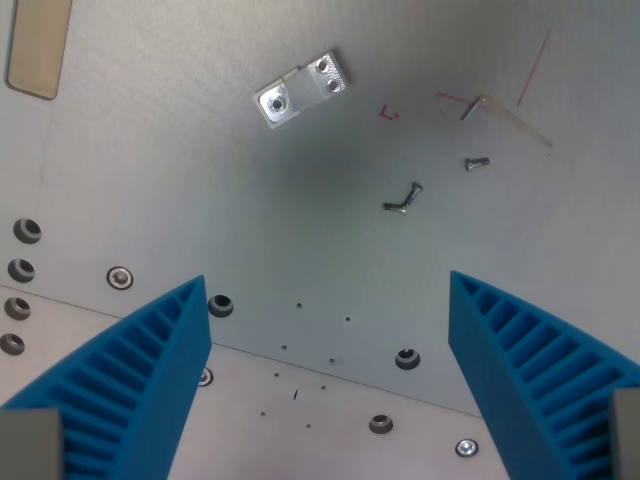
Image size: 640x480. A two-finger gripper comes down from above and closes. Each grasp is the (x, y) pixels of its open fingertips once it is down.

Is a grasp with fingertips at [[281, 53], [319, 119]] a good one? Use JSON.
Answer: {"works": true}

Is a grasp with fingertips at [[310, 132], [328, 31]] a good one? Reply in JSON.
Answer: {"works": true}

